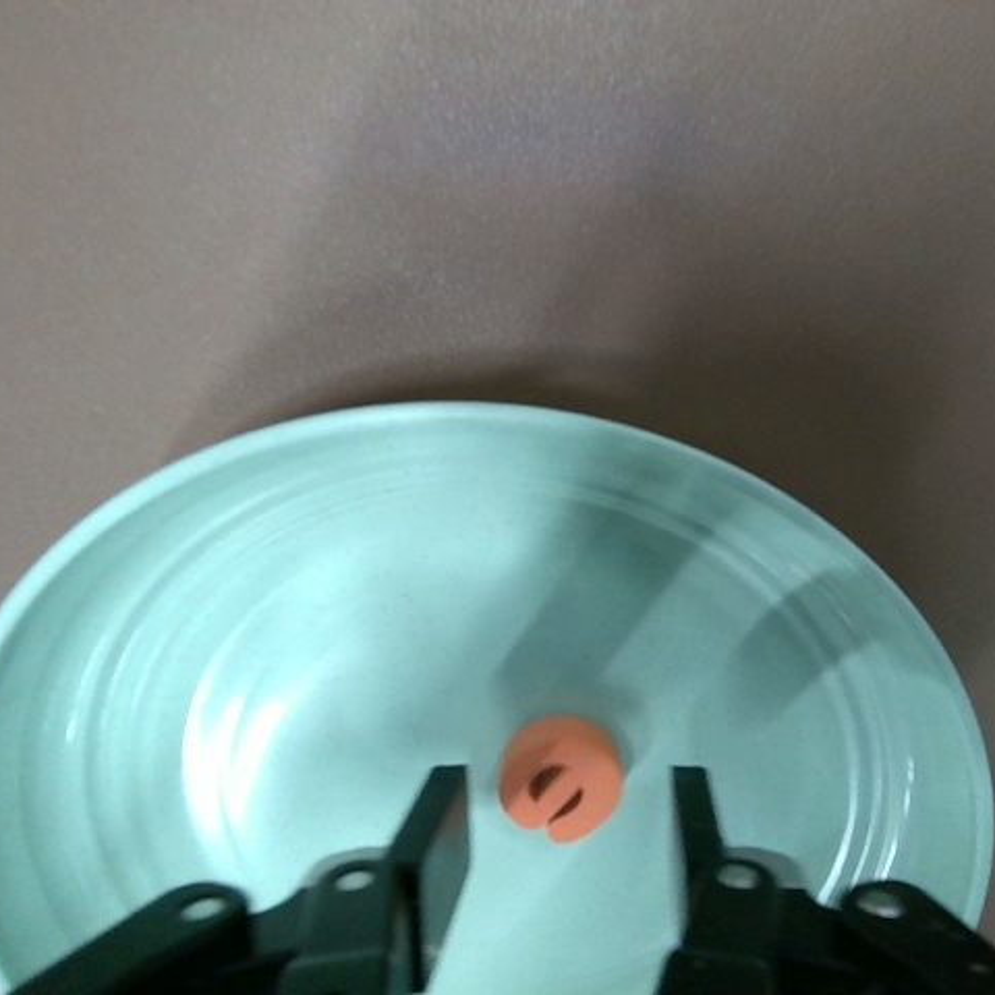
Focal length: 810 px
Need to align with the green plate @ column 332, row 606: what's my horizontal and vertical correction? 1.7 in left, then 1.7 in up.
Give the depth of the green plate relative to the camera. 5.9 in.
